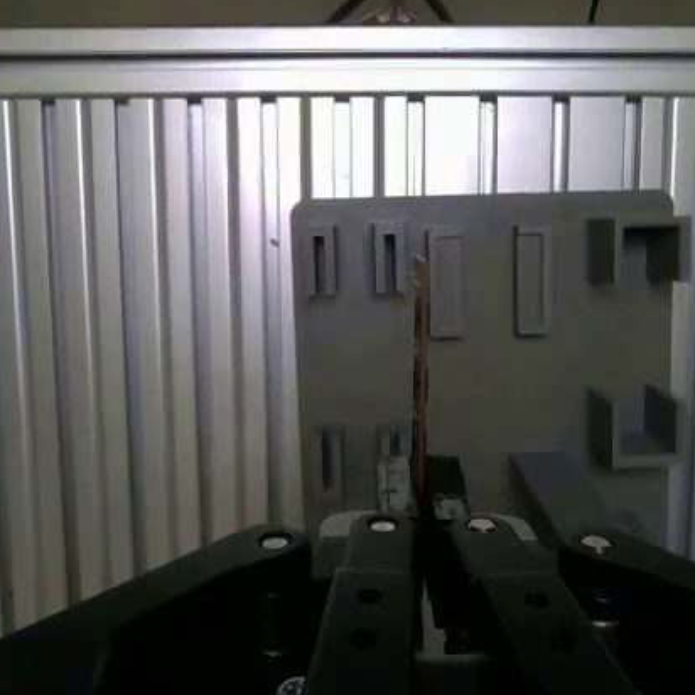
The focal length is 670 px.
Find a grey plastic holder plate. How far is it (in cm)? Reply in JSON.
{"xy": [552, 285], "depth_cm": 35.9}
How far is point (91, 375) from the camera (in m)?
0.37
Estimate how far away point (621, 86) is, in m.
0.36
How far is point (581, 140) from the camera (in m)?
0.36
